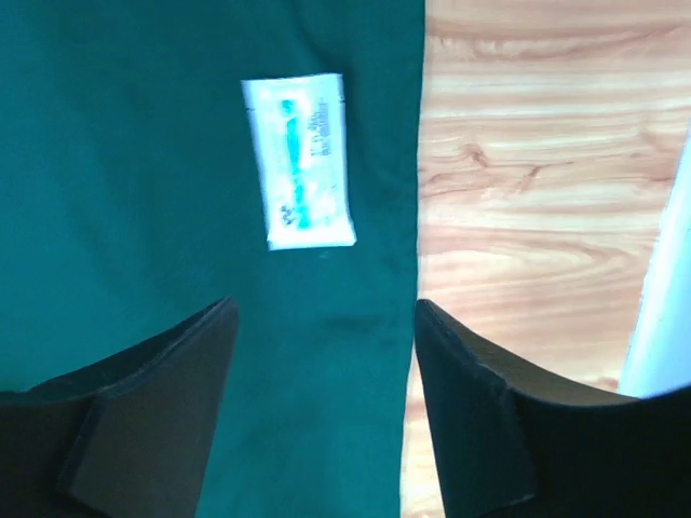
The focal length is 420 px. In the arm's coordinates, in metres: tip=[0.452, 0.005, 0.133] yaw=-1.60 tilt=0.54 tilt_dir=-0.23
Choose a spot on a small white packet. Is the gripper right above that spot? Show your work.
Small white packet: at (296, 113)
Spot straight below the gripper: (309, 230)
Error right in the image: about -0.006 m
Error up in the image: about 0.065 m
Image right, in the arm's axes = (cos(yaw), sin(yaw)) = (cos(-1.60), sin(-1.60)) = (-0.029, -1.000)
Image up, in the arm's axes = (-sin(yaw), cos(yaw)) = (1.000, -0.029)
Move = error right * image right + error up * image up = -0.006 * (-0.029, -1.000) + 0.065 * (1.000, -0.029) = (0.065, 0.004) m
New position = tip + move = (0.452, 0.005) + (0.065, 0.004) = (0.517, 0.009) m
Length of the move = sqrt(0.065^2 + 0.004^2) = 0.065 m
Lined up (within 0.02 m)? 0.065 >= 0.02, so no
